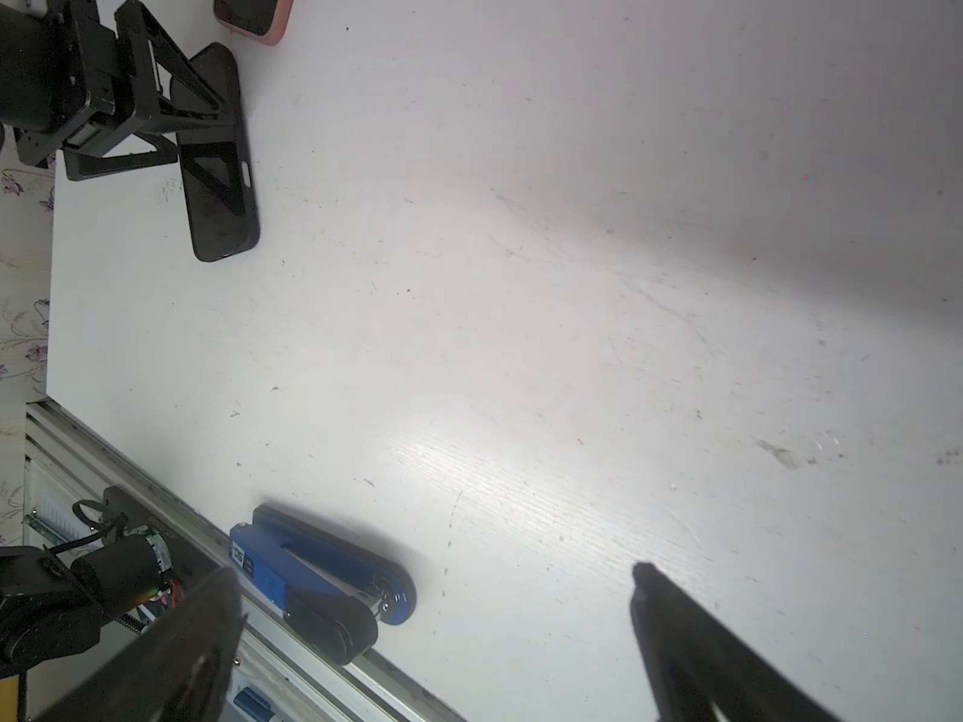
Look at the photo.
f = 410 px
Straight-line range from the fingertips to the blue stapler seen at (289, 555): 9.6 in.
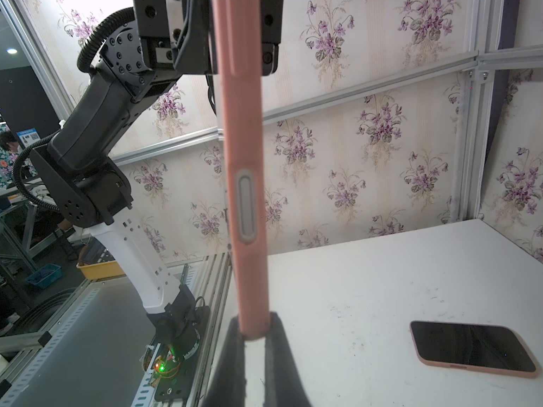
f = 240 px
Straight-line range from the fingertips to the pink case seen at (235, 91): 3.3 in.
